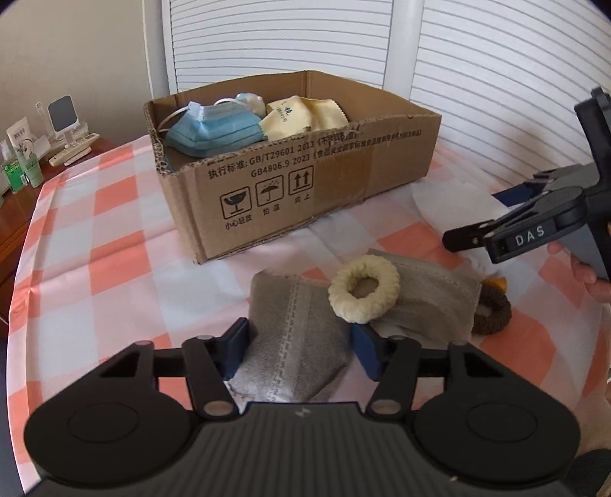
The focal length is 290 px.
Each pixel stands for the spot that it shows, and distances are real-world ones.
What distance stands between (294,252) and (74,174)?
1.156 feet

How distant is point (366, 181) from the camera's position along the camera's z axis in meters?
0.233

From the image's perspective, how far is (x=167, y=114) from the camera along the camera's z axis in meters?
0.308

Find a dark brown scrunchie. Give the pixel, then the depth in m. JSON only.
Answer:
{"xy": [493, 314], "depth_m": 0.162}

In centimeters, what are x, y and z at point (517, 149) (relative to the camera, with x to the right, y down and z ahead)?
(35.6, -17.8, 34.7)

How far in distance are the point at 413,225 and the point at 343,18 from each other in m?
0.460

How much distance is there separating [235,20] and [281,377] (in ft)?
2.528

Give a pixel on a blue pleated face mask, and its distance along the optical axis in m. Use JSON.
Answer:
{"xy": [214, 128], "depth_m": 0.252}

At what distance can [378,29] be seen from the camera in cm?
38.5

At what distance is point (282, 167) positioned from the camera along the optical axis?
0.581 ft

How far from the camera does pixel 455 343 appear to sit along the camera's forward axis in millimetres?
89

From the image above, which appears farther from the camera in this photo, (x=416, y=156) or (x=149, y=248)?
(x=416, y=156)

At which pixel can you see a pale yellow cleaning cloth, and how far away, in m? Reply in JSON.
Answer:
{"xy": [306, 119], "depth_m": 0.295}

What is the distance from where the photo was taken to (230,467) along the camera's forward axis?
4.1cm

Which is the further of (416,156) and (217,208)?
(416,156)

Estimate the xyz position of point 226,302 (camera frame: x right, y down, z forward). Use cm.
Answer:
(-4.9, 2.9, 18.0)

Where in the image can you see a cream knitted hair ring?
(365, 289)

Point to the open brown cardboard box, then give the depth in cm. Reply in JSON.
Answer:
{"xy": [306, 184], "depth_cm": 19.9}

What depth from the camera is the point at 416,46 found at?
0.344m

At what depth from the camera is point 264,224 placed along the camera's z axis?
203 mm

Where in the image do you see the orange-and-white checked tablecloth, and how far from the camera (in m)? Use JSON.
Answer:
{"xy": [96, 268], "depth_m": 0.191}

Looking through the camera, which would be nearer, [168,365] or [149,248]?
[168,365]

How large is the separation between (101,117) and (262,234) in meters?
0.880
